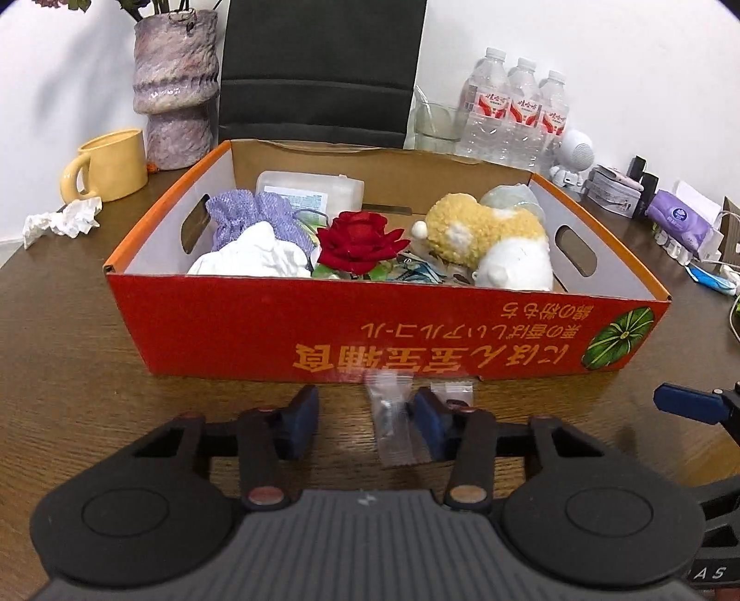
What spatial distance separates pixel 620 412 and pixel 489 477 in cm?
19.4

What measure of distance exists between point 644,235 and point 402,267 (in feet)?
2.00

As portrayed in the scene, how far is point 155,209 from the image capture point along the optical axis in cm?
16.4

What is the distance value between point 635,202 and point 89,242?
3.029 ft

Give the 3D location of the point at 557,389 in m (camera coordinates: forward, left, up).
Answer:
(0.195, -0.122, -0.052)

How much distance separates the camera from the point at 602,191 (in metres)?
0.56

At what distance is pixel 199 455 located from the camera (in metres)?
0.07

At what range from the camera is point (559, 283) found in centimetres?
29.3

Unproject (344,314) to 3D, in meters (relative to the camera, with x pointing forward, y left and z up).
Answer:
(0.144, 0.010, -0.002)

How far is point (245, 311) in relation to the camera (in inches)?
5.47

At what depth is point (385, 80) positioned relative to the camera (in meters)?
0.38

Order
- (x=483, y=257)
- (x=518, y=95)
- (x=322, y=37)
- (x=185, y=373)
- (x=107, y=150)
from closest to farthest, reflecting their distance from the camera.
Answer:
(x=185, y=373) < (x=483, y=257) < (x=107, y=150) < (x=322, y=37) < (x=518, y=95)

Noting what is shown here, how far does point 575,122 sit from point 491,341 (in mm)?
632

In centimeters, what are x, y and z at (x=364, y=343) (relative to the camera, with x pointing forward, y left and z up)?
(15.8, 0.2, -1.5)

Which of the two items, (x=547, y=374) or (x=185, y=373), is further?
(x=547, y=374)

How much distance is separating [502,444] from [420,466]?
0.227 ft

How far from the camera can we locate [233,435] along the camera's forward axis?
3.47 inches

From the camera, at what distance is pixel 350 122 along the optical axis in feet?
1.35

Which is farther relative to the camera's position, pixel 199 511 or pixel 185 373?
pixel 185 373

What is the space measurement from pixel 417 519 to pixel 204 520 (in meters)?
0.04

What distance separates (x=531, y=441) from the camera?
8.3 centimetres

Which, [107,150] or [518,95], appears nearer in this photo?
[107,150]

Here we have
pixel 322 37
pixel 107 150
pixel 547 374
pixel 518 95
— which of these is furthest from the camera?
pixel 518 95
